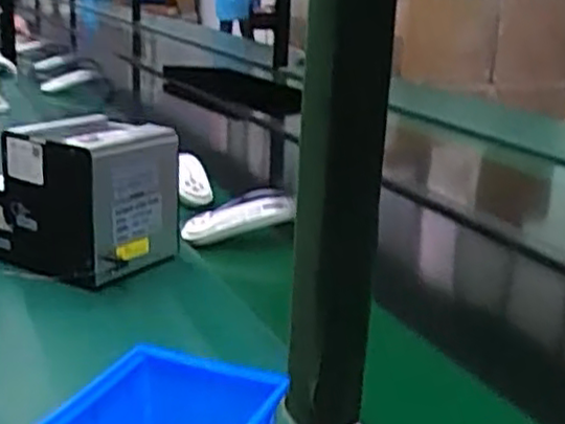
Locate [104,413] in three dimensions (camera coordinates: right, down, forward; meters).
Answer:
(-0.107, 0.121, 0.459)

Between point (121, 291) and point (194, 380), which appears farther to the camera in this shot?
point (121, 291)

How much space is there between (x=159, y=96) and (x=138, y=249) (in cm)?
143.9

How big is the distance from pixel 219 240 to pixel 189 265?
0.251ft

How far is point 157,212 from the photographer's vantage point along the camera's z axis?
2.637 ft

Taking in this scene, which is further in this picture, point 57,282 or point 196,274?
point 196,274

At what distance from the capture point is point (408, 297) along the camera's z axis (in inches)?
65.09

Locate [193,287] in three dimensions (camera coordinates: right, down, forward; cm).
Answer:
(-9.7, 8.2, 81.6)

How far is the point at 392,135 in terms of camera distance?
2097 mm

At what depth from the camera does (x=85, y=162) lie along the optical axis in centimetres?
70.5

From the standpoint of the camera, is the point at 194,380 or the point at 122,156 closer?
the point at 194,380

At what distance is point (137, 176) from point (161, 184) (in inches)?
1.67

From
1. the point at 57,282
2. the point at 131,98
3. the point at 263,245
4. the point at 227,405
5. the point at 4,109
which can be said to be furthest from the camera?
the point at 131,98

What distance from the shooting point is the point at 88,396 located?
17.37 inches

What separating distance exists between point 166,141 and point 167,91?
4.419ft

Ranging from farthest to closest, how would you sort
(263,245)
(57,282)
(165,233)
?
(263,245), (165,233), (57,282)

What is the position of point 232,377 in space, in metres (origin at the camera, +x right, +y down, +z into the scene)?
(-0.031, 0.103, 0.467)

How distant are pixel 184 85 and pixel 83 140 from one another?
1333mm

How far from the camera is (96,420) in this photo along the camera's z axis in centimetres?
45.1

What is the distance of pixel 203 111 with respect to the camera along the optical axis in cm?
200.9

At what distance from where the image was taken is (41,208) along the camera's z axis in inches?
29.99

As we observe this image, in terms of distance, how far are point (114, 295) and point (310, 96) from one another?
0.357m

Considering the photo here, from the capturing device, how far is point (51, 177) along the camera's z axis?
747mm
